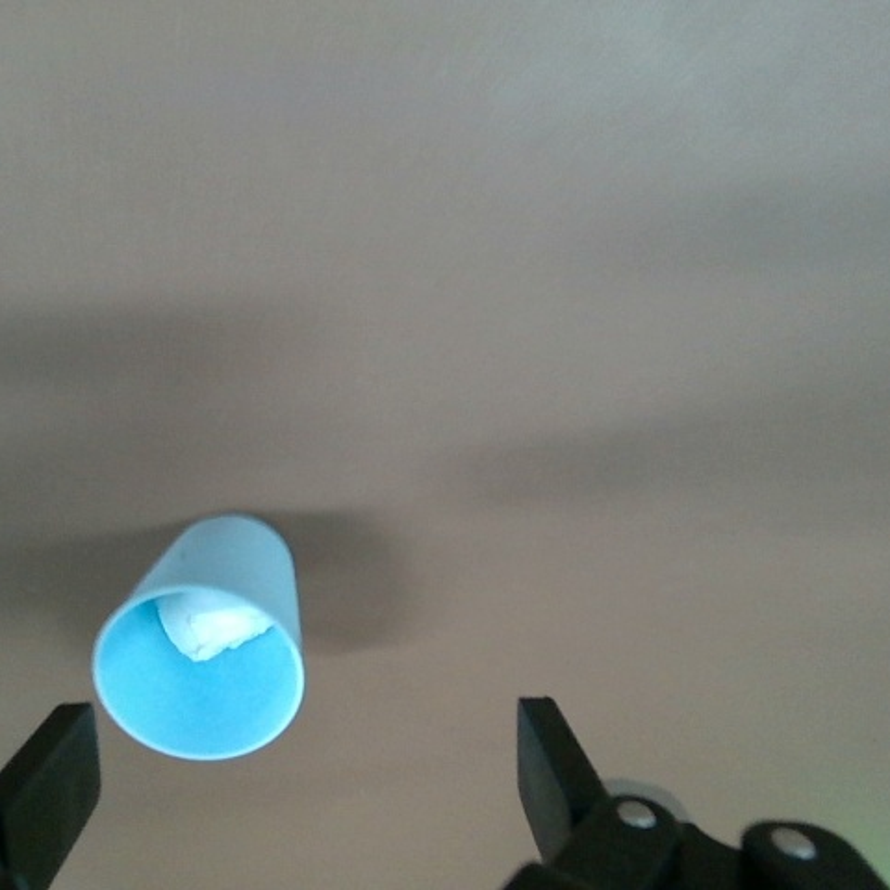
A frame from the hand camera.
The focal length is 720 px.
would 20 centimeters of forward travel leave the gripper short of the cup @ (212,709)
Answer:
No
Does the end effector need a leftward or rightward shift to align with the cup? Reply in plain English.
Answer:
To grasp the cup, the jaws have to slide left.
vertical offset of the cup from the tool axis in the tool frame? Reply in plain English.
Answer:
The vertical component of the cup's offset from the gripper axis, in the wrist image, is 5.3 centimeters down.
